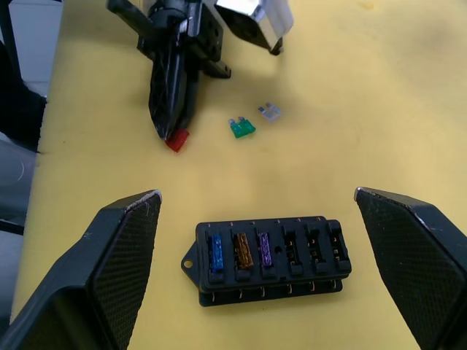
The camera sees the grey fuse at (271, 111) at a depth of 0.257 m.
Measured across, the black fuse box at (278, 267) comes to 0.049 m.
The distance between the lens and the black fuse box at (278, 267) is 0.166 m.
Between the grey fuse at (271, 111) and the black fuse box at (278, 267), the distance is 0.144 m.
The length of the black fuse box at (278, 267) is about 0.103 m.
